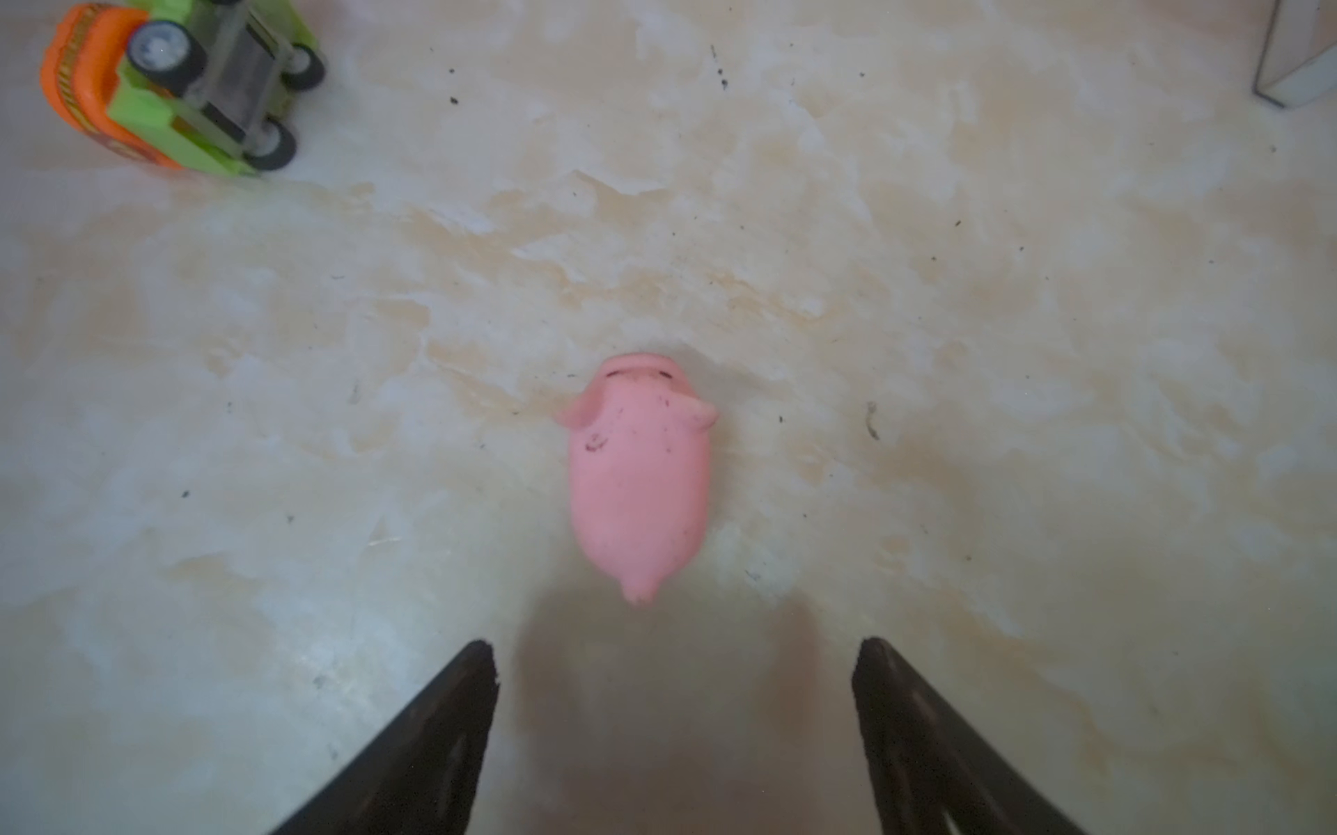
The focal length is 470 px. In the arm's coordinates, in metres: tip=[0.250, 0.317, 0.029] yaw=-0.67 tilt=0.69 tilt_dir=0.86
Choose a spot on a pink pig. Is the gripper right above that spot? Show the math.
Pink pig: pixel (641, 470)
Spot straight below the gripper: (666, 642)
Gap right in the image ≈ -0.007 m
Gap up in the image ≈ 0.036 m
Image right, in the arm's axes = (cos(yaw), sin(yaw)) = (cos(-0.67), sin(-0.67)) = (0.784, -0.621)
Image up, in the arm's axes = (-sin(yaw), cos(yaw)) = (0.621, 0.784)
Move = gap right · image right + gap up · image up = -0.007 · (0.784, -0.621) + 0.036 · (0.621, 0.784) = (0.017, 0.033) m
Target = tip + move = (0.250, 0.317) + (0.017, 0.033) = (0.267, 0.350) m
Distance to move = √(0.017² + 0.033²) = 0.037 m
Lined up (within 0.02 m)? 0.037 ≥ 0.02, so no
